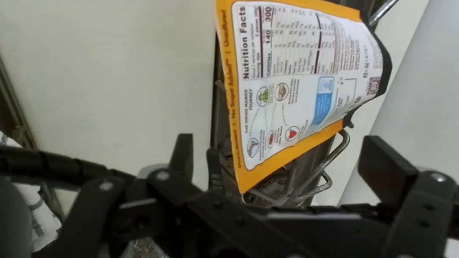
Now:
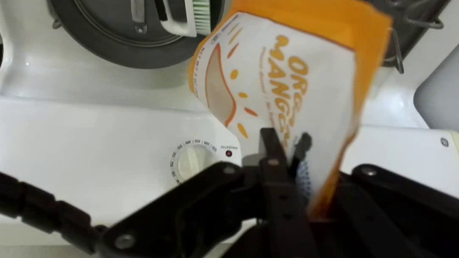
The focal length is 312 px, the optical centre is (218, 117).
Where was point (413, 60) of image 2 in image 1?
[317, 201]
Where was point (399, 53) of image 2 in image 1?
hidden
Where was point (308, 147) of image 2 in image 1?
moved
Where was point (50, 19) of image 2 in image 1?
out of view
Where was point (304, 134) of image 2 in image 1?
moved
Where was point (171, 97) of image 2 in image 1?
out of view
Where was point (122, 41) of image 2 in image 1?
out of view
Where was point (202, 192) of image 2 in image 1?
on the gripper
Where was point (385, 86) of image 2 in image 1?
hidden
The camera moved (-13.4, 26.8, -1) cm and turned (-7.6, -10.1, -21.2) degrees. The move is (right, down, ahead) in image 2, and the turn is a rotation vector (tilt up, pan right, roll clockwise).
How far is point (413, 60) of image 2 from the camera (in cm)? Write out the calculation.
Match in image 1: (317, 201)
Lens distortion: small
With the camera's turn undone = (317, 201) rotated by (7.6, 10.1, 21.2) degrees = (344, 204)
Disparity in y = 204 - 60 = 144 px
Pixels from centre = 204 - 117 = 87 px
Depth = (focal length * move down - pixels from centre * move ahead) / disparity = (312 * 26.8 - 87 * (-1)) / 144 = (8361.6 - (-87)) / 144 = 8448.6 / 144 = 58.7 cm
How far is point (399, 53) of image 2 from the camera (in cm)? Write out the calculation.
Match in image 1: hidden, so can't triangulate
Estimated depth ≈ 53.7 cm
